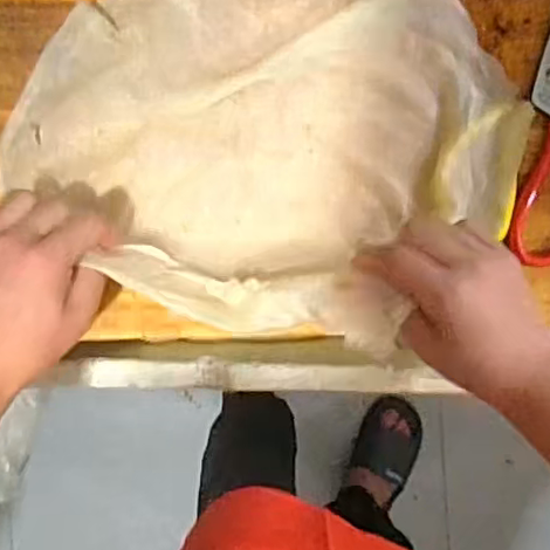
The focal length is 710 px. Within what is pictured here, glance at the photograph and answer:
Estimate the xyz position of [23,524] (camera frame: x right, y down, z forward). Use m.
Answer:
(-0.462, 0.455, 1.339)

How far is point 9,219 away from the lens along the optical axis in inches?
17.41

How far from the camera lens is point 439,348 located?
1.417 feet

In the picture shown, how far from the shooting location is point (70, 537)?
1.377 meters

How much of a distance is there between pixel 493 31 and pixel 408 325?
22.6cm

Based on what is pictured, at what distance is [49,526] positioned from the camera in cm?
136.0

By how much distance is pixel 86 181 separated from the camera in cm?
50.3

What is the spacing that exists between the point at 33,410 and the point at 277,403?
429 mm

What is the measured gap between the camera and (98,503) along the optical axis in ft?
4.589

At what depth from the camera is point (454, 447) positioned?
4.376 ft

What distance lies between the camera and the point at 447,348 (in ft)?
1.407

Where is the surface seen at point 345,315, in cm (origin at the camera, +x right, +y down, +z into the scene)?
(4.7, 2.6, 47.3)

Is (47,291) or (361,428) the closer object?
(47,291)

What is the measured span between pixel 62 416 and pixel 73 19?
101.8 cm

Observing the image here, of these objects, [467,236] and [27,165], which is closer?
[467,236]

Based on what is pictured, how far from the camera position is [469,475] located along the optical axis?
1343 mm

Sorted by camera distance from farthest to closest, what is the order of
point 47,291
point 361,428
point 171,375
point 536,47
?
1. point 361,428
2. point 171,375
3. point 536,47
4. point 47,291

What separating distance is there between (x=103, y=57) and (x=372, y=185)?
0.215 m

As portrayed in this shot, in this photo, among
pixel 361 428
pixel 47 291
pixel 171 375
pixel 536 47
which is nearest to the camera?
pixel 47 291

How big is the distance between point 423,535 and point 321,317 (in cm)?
98.6

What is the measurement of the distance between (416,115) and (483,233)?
0.321 ft

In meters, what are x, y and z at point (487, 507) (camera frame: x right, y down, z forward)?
(0.384, 0.416, 1.349)
